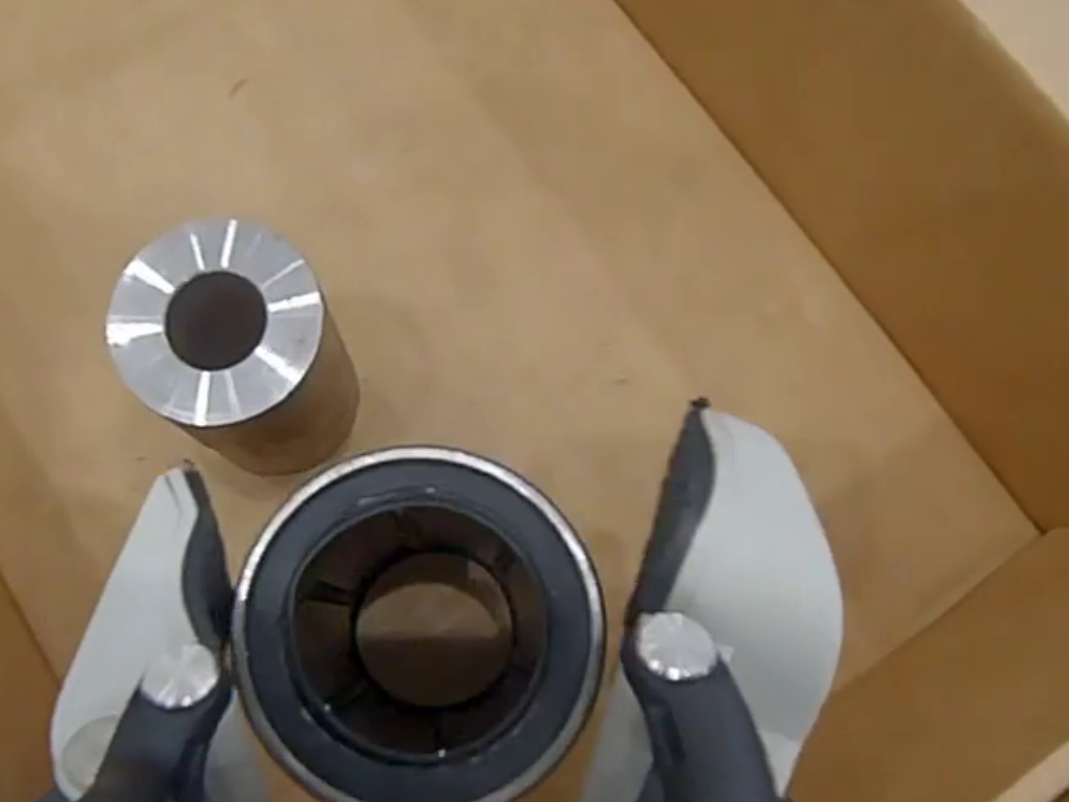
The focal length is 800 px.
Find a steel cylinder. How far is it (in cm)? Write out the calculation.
Pixel: (218, 329)
Opposite edges: (138, 400), (326, 305)
Size in pixels = √((326 - 138)² + (400 - 305)²) = 211 px
True size ≈ 3.5 cm
Distance from the camera = focal length · true size / size in pixels = 800 · 3.5 / 211 = 13.3 cm
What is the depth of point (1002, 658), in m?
0.14
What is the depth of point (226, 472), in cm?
18.1
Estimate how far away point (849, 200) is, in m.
0.17
